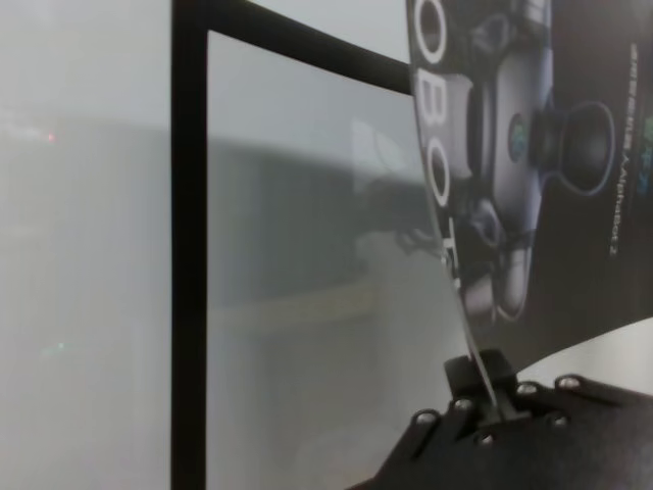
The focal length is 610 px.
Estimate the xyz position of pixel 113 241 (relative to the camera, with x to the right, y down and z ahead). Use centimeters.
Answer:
(-7.2, -0.5, 20.1)

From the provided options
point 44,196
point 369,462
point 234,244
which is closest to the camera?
point 44,196

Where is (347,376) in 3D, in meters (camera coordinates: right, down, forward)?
(0.007, 0.058, 0.296)

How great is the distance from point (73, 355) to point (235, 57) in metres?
0.121

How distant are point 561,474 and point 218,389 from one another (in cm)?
14.6

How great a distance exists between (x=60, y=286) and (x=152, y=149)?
0.054 m

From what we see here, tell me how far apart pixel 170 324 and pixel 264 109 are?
9.3 cm

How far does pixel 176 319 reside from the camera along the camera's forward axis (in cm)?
22.1

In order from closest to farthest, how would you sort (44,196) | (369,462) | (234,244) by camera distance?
(44,196) < (234,244) < (369,462)

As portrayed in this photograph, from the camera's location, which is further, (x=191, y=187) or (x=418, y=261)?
(x=418, y=261)

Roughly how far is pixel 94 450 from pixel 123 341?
1.41 inches

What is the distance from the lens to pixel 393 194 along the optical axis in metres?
0.315

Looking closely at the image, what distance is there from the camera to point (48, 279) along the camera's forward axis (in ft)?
0.615

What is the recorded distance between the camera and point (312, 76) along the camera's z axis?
10.50 inches

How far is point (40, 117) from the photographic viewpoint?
18.0 cm

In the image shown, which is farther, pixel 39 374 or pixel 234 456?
pixel 234 456

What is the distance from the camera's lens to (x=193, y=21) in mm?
215

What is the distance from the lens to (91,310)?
7.77 inches

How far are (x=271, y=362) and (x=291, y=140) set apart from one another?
0.094 metres

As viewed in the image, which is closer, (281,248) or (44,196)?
(44,196)

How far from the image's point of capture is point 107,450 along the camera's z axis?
205 mm

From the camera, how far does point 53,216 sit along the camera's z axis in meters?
0.187

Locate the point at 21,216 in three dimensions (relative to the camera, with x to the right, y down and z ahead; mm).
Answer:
(-91, -12, 180)
